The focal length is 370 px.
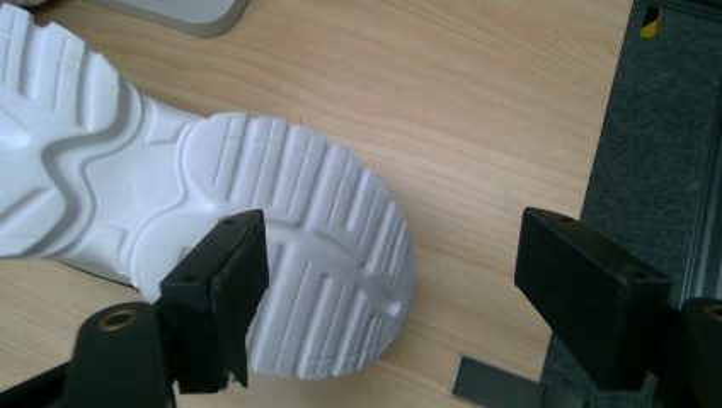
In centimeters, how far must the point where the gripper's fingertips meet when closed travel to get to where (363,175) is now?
6.0

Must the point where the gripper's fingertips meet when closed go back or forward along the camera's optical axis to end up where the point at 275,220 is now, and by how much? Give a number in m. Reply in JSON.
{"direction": "forward", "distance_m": 0.036}

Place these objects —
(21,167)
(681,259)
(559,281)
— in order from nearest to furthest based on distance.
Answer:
(559,281), (21,167), (681,259)

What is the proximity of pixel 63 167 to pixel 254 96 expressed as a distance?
0.139m

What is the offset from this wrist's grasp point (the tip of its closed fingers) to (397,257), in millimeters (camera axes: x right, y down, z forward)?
(9, 19, 63)

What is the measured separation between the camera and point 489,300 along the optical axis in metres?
0.207

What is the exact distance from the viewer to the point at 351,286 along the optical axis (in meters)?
0.160

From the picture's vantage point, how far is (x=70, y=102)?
0.415 ft

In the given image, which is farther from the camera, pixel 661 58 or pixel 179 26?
pixel 661 58

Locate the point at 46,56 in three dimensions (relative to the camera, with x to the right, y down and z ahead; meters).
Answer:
(-0.107, -0.050, 0.126)

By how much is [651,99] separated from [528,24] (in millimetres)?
978

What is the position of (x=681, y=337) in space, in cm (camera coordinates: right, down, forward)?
(5.4, 2.3, 6.2)

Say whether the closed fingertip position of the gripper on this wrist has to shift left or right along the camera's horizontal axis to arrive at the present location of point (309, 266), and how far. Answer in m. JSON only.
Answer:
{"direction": "left", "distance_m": 0.030}

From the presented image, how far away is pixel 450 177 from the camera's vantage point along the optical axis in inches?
9.02

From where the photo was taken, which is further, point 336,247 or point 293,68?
point 293,68

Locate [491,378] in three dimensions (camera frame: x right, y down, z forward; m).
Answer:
(0.068, 0.091, 0.192)

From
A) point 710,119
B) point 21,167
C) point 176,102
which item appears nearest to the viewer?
point 21,167

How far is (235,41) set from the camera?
0.261 meters

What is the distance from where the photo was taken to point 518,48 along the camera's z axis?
0.846ft

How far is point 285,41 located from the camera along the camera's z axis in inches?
10.29

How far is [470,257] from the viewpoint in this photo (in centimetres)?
21.4

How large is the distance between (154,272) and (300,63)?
0.178m

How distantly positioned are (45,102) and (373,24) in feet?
0.674

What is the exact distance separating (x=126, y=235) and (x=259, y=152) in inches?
2.23

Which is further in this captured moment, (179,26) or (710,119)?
(710,119)

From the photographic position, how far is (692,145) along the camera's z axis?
93.4 centimetres

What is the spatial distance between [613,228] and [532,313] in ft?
2.755
